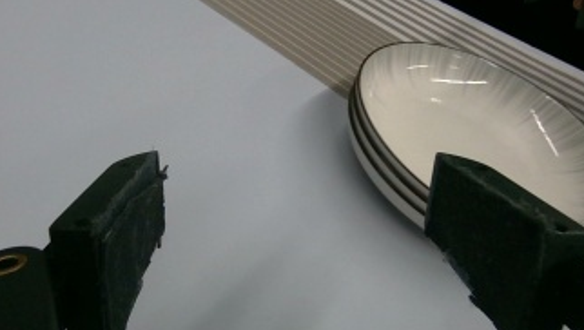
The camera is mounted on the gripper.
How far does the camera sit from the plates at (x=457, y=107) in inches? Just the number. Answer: 13.0
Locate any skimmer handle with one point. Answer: not in frame
